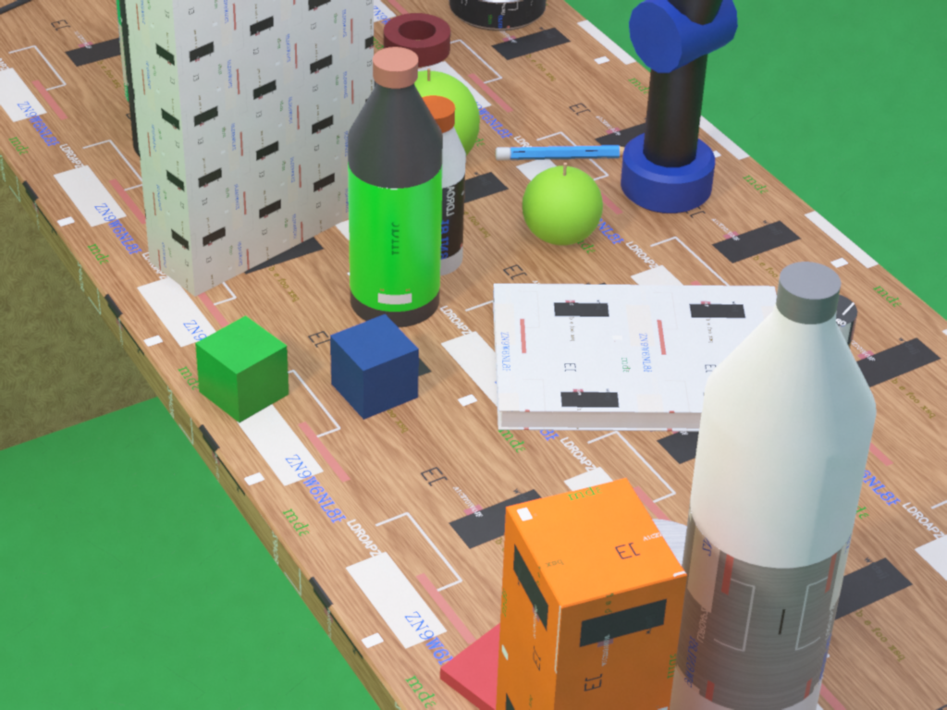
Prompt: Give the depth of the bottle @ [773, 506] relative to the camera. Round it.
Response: Approximately 105 centimeters

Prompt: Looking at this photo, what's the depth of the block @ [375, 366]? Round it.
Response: Approximately 136 centimeters

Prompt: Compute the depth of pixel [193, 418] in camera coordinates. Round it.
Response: Approximately 138 centimeters

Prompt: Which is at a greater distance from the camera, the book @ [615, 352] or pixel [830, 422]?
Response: The book @ [615, 352]

